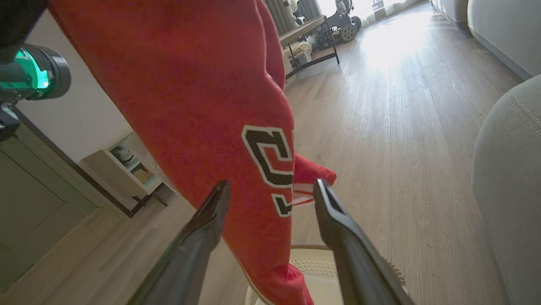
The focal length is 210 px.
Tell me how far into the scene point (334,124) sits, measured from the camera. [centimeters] 117.3 centimeters from the camera.
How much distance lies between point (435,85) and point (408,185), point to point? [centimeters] That's roughly 67.5 centimeters.
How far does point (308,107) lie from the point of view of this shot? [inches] 61.1 inches or so.
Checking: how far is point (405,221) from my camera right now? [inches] 22.3 inches.
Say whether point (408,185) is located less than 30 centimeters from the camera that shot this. no
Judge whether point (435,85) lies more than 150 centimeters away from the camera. no
